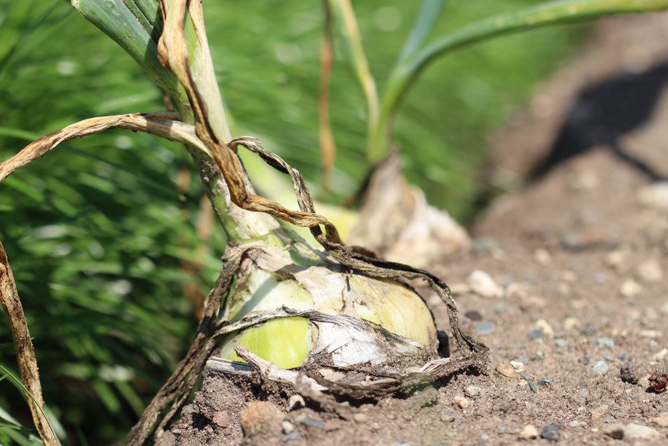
Longest side of the gravel stone @ (x=260, y=417) — how long? Tell me briefly. -> 1.7 centimetres.
Camera distance of the gravel stone @ (x=260, y=417)? Tell me briefly. -> Somewhere near 38.2 centimetres.
